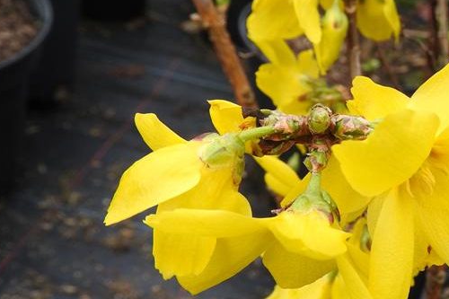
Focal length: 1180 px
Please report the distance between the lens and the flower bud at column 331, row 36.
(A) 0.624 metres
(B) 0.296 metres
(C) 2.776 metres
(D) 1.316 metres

B

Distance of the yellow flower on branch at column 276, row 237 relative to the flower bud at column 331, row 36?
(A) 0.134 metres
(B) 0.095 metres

B

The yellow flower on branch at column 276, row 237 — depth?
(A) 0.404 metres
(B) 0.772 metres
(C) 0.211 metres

C

